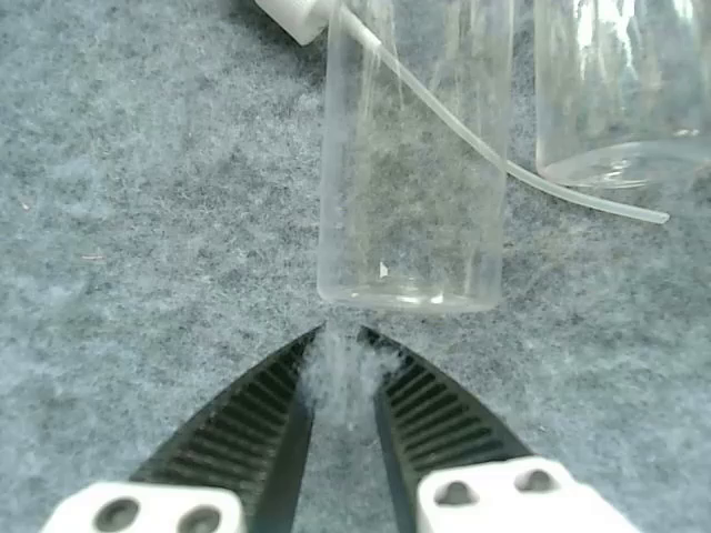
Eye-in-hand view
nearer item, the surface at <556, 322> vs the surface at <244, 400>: surface at <244, 400>
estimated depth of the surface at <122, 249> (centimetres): 14.3
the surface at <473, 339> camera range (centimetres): 13.5
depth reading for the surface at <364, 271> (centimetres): 13.8
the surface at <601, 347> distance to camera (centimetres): 13.3
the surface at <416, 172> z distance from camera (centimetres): 14.0
